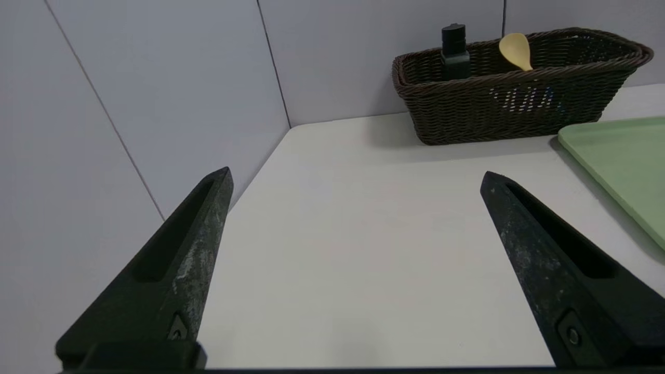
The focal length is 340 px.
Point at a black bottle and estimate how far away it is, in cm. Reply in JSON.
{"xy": [455, 61], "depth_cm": 45.8}
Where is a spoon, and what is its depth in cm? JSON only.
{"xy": [513, 44], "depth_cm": 52.8}
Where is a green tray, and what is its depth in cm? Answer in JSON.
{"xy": [617, 147], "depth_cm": 39.2}
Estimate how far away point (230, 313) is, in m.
0.293
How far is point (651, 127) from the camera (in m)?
0.415
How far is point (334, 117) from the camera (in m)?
0.676
